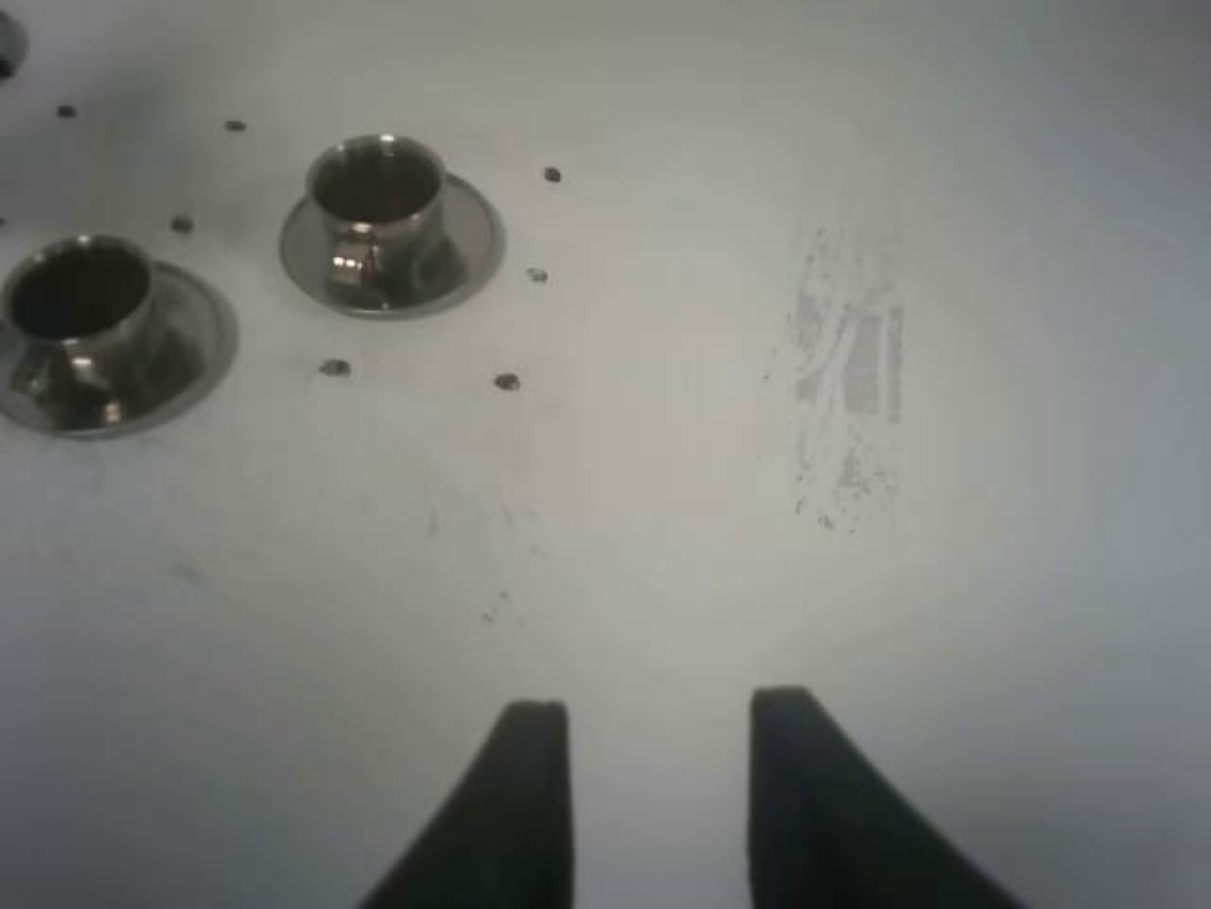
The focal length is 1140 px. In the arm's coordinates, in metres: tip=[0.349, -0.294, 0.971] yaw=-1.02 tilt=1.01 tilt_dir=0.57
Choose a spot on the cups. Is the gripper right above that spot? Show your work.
Cups: pixel (381, 211)
Going straight down, the gripper lands: below the image
Error right in the image ~ -0.101 m
Error up in the image ~ 0.318 m
Image right, in the arm's axes = (cos(yaw), sin(yaw)) = (cos(-1.02), sin(-1.02)) = (0.523, -0.852)
Image up, in the arm's axes = (-sin(yaw), cos(yaw)) = (0.852, 0.523)
Move = error right * image right + error up * image up = -0.101 * (0.523, -0.852) + 0.318 * (0.852, 0.523) = (0.218, 0.252) m
Target = tip + move = (0.349, -0.294) + (0.218, 0.252) = (0.567, -0.042) m
Length of the move = sqrt(0.218**2 + 0.252**2) = 0.333 m
Lined up (within 0.02 m)? 0.333 >= 0.02, so no
